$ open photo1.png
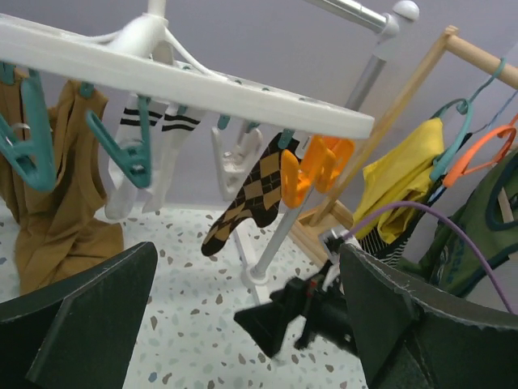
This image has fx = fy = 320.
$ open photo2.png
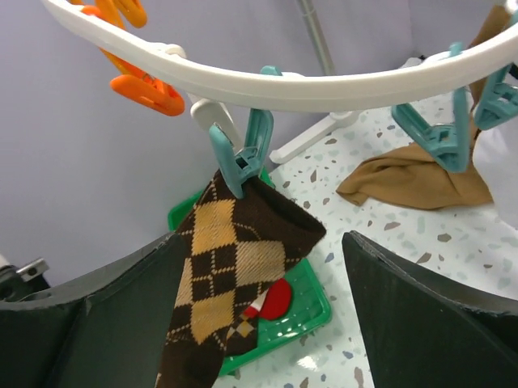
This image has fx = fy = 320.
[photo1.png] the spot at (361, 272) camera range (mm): 116
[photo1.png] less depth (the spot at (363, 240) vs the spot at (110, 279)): spot at (110, 279)
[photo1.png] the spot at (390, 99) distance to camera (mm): 795
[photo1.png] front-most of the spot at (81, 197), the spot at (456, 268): spot at (81, 197)
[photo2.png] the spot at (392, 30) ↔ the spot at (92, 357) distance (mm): 767
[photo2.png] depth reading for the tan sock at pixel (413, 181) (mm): 548
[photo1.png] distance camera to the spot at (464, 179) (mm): 799
